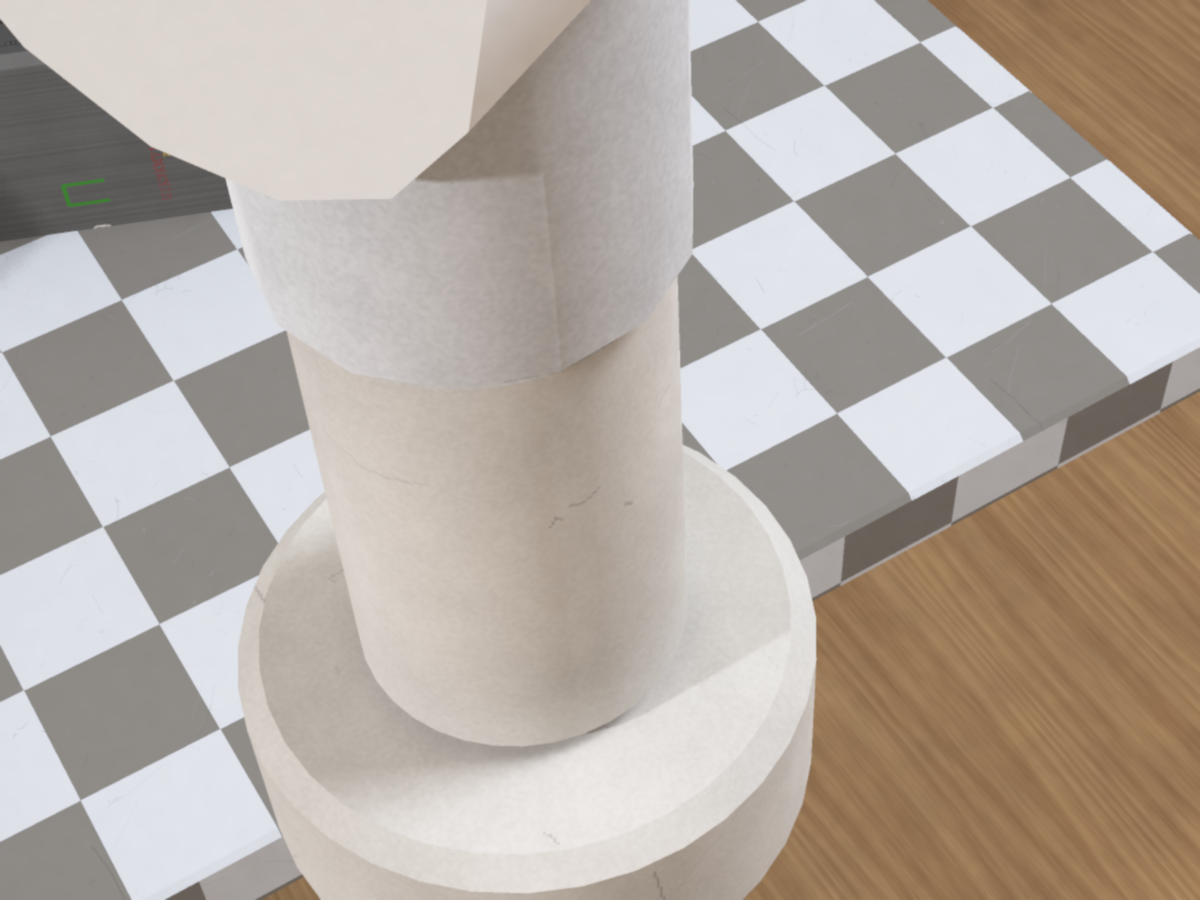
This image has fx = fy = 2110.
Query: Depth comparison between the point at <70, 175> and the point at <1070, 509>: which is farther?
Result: point at <1070, 509>
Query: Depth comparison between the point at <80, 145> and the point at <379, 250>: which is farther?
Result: point at <80, 145>
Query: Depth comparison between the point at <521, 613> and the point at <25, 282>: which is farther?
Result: point at <25, 282>
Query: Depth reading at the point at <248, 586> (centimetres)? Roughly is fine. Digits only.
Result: 62
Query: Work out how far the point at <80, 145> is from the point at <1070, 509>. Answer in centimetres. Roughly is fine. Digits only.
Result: 124
